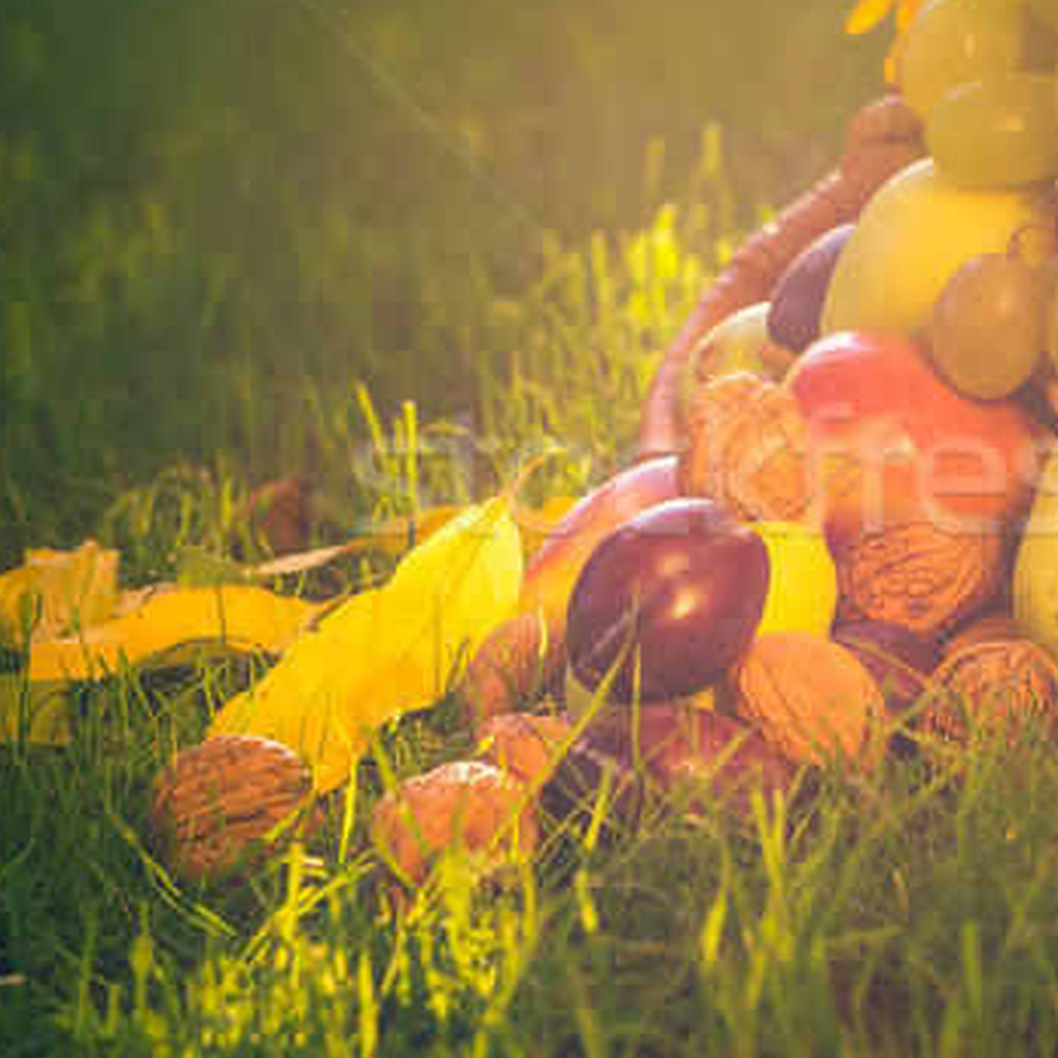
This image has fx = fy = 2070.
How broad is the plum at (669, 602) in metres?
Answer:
0.038
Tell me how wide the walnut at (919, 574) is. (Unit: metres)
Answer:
0.029
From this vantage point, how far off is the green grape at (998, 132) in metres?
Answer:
0.498
